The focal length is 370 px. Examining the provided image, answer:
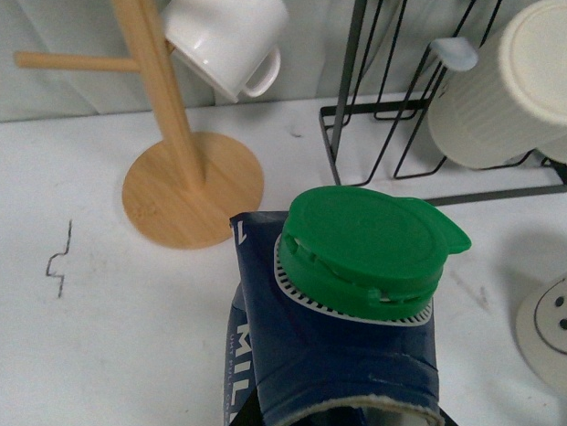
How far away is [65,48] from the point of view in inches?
11.39

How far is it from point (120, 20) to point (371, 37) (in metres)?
0.191

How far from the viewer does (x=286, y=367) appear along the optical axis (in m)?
0.064

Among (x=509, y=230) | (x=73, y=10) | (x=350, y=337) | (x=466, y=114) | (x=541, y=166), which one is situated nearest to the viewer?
(x=350, y=337)

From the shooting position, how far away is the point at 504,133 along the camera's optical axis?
8.73 inches

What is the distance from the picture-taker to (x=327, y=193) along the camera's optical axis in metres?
0.079

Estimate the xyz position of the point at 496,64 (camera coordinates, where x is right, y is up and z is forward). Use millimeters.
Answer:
(117, 82, 201)

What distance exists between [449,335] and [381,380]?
247 mm

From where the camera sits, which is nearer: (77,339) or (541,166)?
(77,339)

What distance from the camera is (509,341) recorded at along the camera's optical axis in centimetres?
27.1

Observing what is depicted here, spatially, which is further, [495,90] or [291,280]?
[495,90]

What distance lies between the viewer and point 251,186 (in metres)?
0.326

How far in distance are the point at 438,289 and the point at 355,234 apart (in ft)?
0.835

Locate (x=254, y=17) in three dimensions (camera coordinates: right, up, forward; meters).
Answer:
(-0.018, 0.117, 0.220)

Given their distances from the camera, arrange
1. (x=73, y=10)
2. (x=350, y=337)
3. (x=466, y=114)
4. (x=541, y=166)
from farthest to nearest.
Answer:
(x=541, y=166)
(x=73, y=10)
(x=466, y=114)
(x=350, y=337)

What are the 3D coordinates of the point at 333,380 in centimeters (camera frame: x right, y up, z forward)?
(0.8, -2.8, 6.0)

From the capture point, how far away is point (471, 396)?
0.250 meters

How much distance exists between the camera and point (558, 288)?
237 millimetres

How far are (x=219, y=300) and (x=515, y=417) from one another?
22.3 cm

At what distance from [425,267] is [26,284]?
0.325 meters

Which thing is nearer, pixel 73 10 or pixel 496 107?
pixel 496 107

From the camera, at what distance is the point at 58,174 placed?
0.346 meters

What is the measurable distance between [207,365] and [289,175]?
18.1cm
